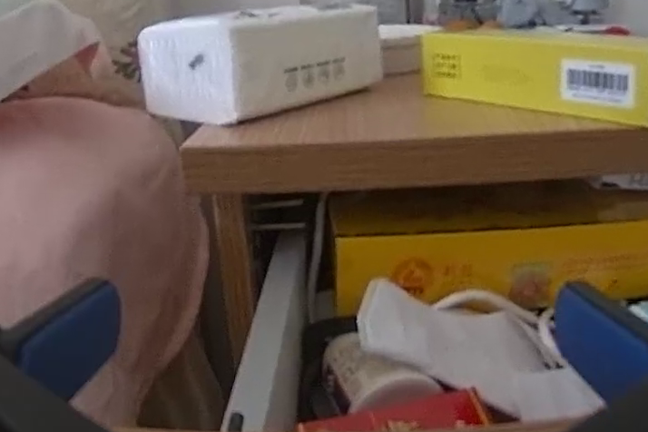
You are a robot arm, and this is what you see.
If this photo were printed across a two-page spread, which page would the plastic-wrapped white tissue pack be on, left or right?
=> left
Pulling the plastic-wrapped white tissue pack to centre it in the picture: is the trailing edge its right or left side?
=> left
